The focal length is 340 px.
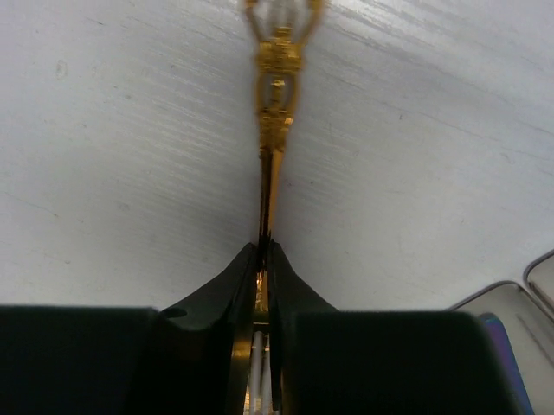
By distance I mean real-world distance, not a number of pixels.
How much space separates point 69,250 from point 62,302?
0.034 meters

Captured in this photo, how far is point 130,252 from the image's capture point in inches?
5.91

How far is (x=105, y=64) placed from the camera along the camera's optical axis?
4.48 inches

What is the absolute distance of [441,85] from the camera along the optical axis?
0.378 ft

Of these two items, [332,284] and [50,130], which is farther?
[332,284]

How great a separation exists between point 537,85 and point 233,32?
104mm

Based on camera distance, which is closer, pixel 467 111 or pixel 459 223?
pixel 467 111

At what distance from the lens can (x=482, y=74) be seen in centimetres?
11.3

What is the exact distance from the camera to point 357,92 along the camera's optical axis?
117mm

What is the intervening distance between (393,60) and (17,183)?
0.150 meters

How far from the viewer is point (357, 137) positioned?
0.124 metres

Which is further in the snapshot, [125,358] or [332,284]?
[332,284]

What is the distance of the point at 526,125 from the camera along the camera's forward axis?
0.121 metres

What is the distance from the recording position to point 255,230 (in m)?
0.144

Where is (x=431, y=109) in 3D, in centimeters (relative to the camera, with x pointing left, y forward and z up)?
(-5.4, 11.9, 3.7)

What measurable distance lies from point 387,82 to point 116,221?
0.120 metres

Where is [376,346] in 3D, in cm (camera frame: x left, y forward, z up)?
(-0.9, 3.2, -1.3)
